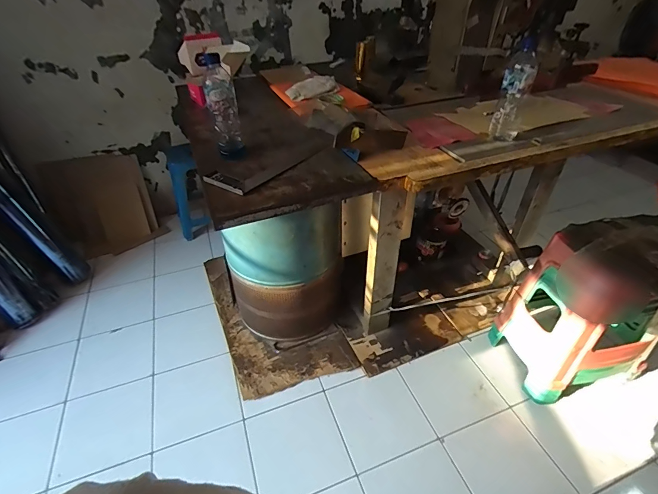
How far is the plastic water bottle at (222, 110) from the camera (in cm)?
80.0
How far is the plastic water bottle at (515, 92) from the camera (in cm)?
83.7
